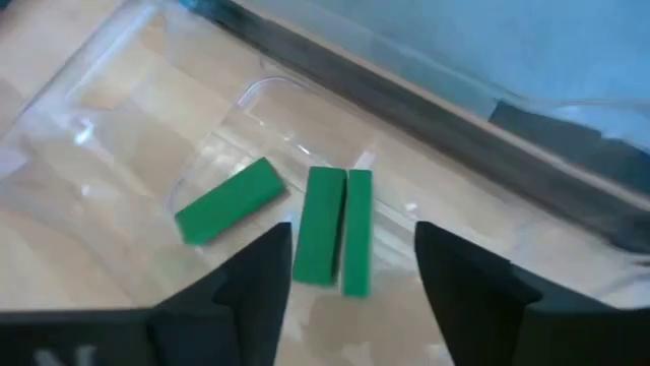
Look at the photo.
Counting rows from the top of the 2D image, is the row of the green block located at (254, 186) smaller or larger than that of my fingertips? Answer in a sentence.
The row number is smaller for the green block located at (254, 186).

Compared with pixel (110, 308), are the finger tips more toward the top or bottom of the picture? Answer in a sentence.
The finger tips are nearer the top of the picture than pixel (110, 308).

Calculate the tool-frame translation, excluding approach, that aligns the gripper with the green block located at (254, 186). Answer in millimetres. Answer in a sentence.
Aligning the claw with the green block located at (254, 186) in the tool frame takes 57 millimetres left and 24 millimetres down.

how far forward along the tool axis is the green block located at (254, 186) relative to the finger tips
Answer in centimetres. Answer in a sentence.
The forward distance from the fingertips along the tool axis to the green block located at (254, 186) is 10.6 centimetres.

